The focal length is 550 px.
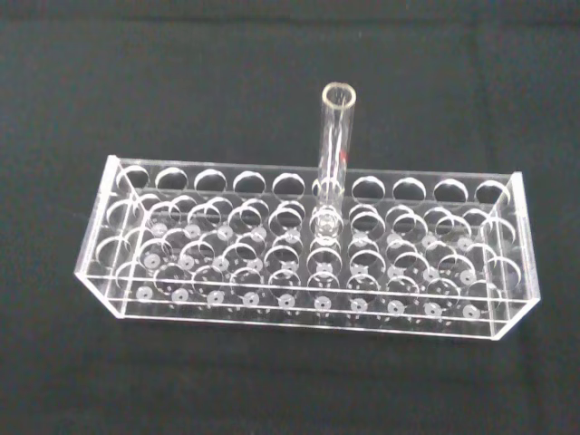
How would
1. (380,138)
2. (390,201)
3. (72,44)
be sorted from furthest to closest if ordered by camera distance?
1. (72,44)
2. (380,138)
3. (390,201)

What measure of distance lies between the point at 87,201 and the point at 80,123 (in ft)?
0.251

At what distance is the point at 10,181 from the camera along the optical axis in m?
0.425

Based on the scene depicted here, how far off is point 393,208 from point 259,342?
0.400 ft

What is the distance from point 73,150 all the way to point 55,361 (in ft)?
0.548

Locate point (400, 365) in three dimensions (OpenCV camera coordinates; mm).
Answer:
(67, 92, 347)

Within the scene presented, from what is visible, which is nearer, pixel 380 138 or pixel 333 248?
pixel 333 248

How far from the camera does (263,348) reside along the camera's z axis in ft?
1.164

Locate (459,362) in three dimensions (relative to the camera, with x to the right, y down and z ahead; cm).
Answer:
(10.4, 9.0, 34.7)

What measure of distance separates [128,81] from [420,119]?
24.5cm

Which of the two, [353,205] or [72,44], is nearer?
[353,205]

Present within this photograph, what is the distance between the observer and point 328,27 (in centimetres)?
49.8

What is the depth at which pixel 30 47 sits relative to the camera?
19.49 inches

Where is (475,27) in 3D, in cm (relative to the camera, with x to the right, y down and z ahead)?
(16.1, -16.8, 49.2)

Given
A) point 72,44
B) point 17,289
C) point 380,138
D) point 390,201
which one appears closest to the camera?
point 390,201

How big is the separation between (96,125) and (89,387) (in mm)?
210

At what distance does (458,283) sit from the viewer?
1.157 feet

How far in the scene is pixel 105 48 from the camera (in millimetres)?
492

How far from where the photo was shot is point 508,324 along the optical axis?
0.326 metres

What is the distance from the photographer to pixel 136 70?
478 mm

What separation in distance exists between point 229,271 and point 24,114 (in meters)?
0.242

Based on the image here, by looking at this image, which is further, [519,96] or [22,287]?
[519,96]

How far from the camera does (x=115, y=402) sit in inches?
13.44
